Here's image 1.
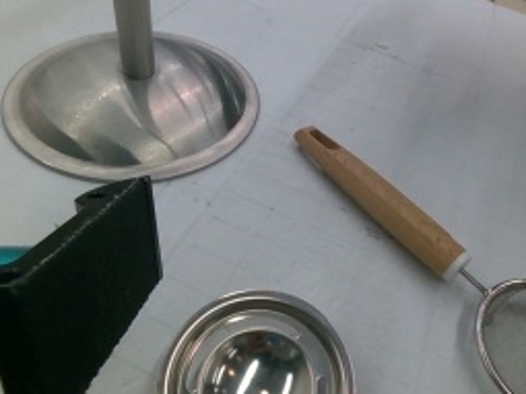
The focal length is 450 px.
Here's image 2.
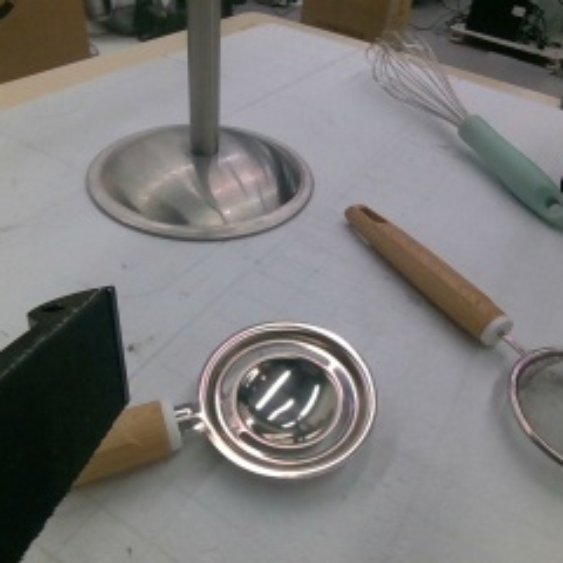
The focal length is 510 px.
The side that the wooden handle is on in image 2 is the right.
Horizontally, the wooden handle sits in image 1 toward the right.
